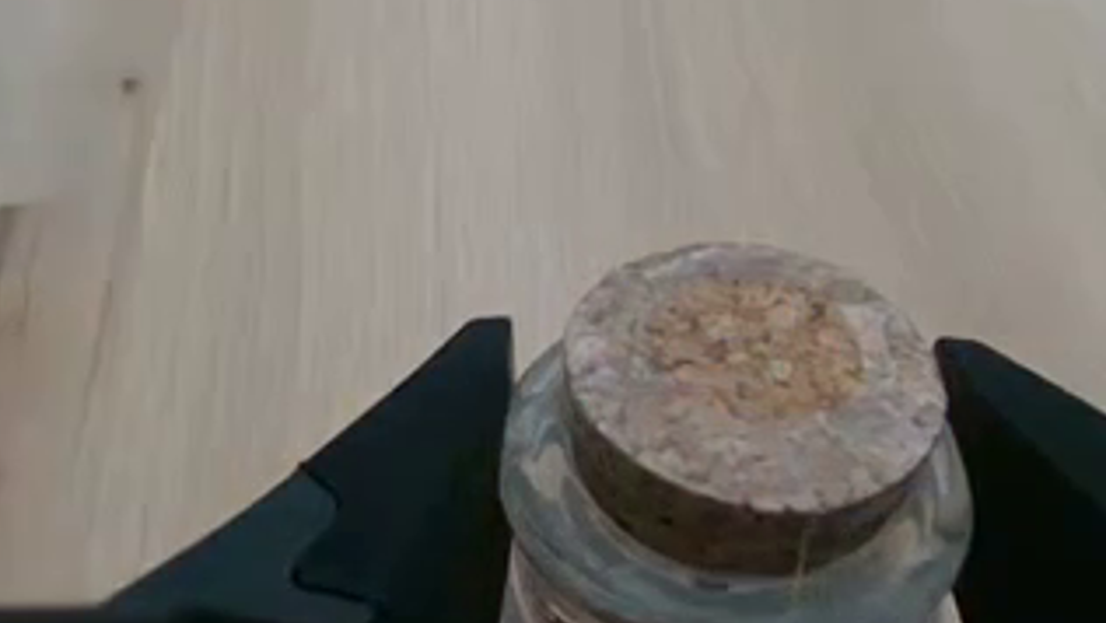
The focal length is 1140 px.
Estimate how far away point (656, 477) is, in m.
0.080
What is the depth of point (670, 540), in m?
0.082
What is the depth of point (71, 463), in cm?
31.9
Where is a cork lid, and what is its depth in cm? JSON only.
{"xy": [750, 372], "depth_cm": 8.7}
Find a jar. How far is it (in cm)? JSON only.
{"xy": [722, 621], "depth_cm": 8.0}
